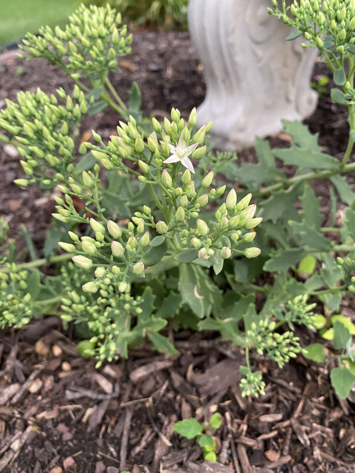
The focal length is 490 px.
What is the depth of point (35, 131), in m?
0.269
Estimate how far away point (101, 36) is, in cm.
28.0
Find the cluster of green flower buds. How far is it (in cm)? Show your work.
Pixel: (151, 146)
Endpoints: (93, 156), (208, 131)
Apparent span = √((208 - 93)² + (156 - 131)²) = 118 px
Physical span ≈ 5.2 cm
Distance from the camera = focal length × physical span / apparent span = 490 × 5.2 / 118 = 21.6 cm
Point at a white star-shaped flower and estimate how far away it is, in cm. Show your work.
Pixel: (182, 153)
Endpoints: (181, 133), (194, 173)
Apparent span = √((194 - 181)² + (173 - 133)²) = 42 px
Physical span ≈ 1.9 cm
Distance from the camera = focal length × physical span / apparent span = 490 × 1.9 / 42 = 22.2 cm
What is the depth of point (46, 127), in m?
0.269
